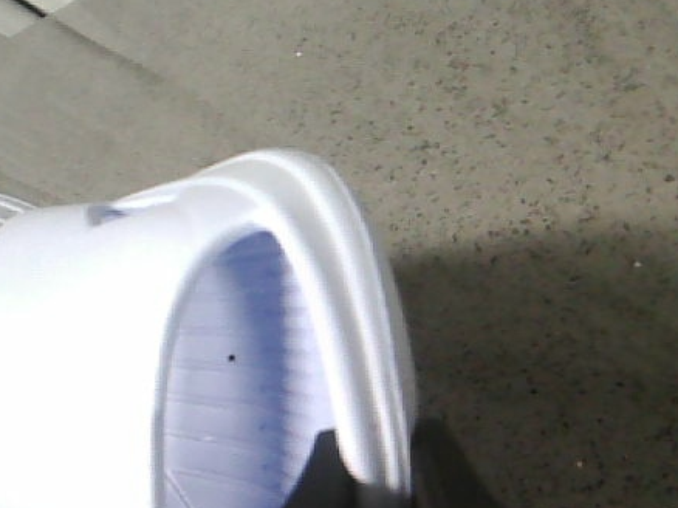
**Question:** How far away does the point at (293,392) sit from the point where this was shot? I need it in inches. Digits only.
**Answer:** 5.9

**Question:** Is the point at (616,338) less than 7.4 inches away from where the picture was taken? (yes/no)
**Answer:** No

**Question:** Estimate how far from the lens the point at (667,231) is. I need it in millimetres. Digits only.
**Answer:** 252

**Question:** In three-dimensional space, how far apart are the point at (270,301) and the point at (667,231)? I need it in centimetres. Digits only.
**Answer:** 16.2

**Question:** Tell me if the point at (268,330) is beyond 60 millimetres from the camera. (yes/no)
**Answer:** Yes

